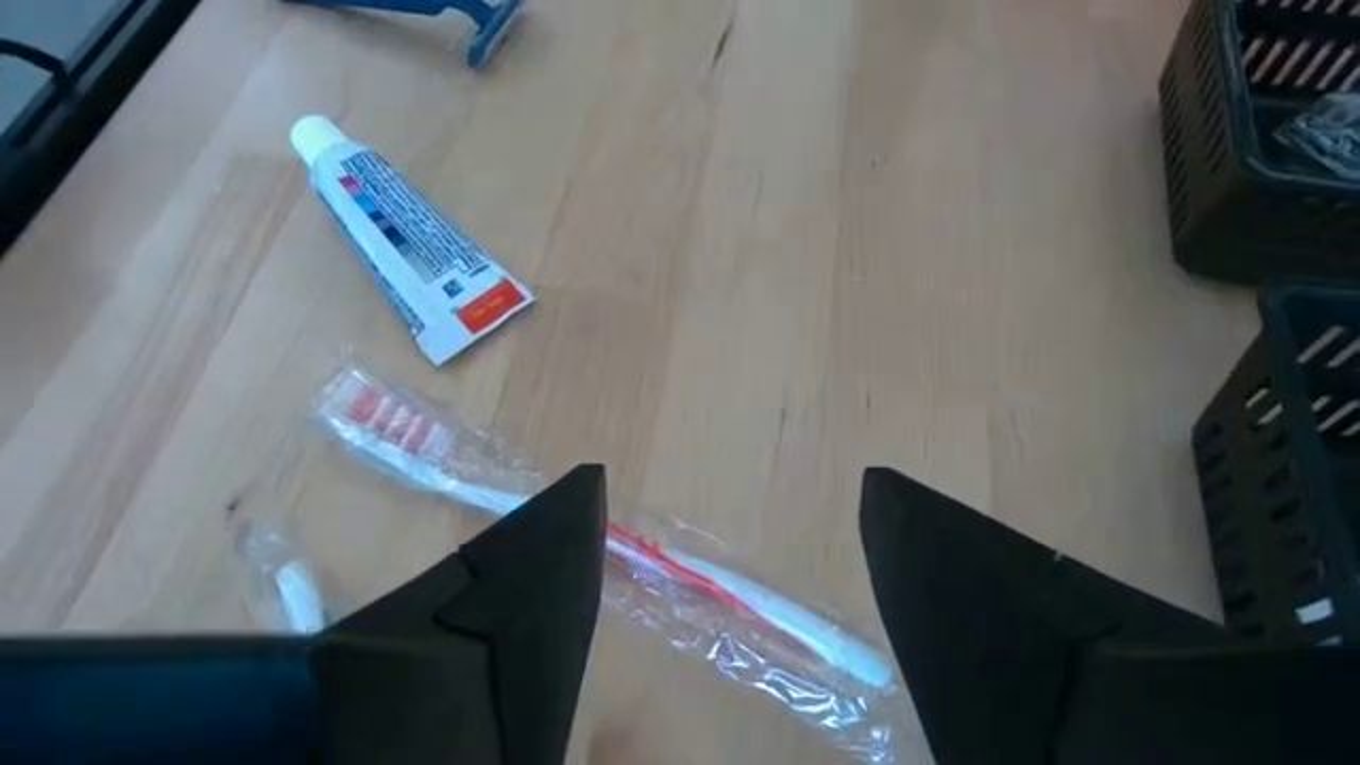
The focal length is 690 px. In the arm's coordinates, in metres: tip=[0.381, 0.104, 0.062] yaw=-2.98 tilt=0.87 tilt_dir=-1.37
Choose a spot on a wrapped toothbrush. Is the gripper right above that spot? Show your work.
Wrapped toothbrush: at (636, 557)
Spot straight below the gripper: (734, 589)
Error right in the image ≈ -0.024 m
Error up in the image ≈ 0.008 m
Image right, in the arm's axes = (cos(yaw), sin(yaw)) = (cos(-2.98), sin(-2.98)) = (-0.987, -0.161)
Image up, in the arm's axes = (-sin(yaw), cos(yaw)) = (0.161, -0.987)
Move = error right × image right + error up × image up = -0.024 × (-0.987, -0.161) + 0.008 × (0.161, -0.987) = (0.025, -0.004) m
Goal = tip + move = (0.381, 0.104) + (0.025, -0.004) = (0.406, 0.100) m
Distance to move = √(0.025² + (-0.004)²) = 0.025 m
Lined up (within 0.02 m)? 0.025 ≥ 0.02, so no
